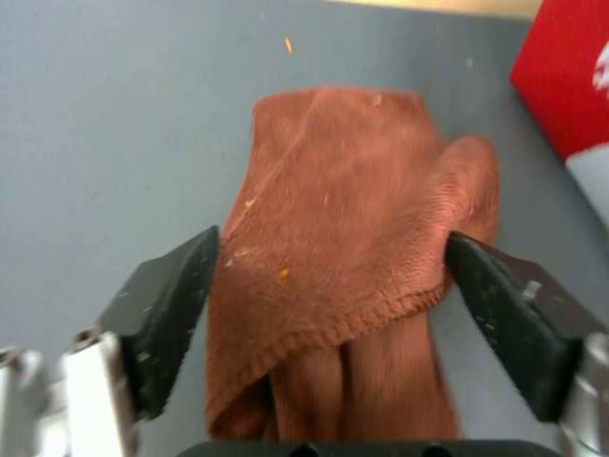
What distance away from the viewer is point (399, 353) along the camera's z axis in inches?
5.68

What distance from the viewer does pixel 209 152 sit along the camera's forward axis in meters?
0.246

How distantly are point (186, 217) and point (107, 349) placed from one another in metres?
0.157

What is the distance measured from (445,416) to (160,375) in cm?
13.0

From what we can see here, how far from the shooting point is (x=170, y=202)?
0.742 ft

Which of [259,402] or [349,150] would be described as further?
[349,150]

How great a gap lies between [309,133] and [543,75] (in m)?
0.169

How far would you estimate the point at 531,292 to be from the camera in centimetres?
9.1

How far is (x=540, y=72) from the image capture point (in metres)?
0.219

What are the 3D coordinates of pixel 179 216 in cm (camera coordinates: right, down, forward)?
(-9.1, -0.7, 22.0)

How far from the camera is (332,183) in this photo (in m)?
0.184

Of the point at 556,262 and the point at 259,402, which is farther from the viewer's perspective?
the point at 556,262

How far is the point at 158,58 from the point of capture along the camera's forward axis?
306mm

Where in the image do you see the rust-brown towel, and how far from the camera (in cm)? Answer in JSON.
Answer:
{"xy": [342, 210], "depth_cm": 17.3}

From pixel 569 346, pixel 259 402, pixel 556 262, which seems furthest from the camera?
pixel 556 262

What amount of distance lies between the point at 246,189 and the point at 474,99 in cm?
19.5

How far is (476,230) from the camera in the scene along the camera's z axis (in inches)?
6.23

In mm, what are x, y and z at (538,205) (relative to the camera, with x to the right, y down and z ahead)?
(156, -12, 207)
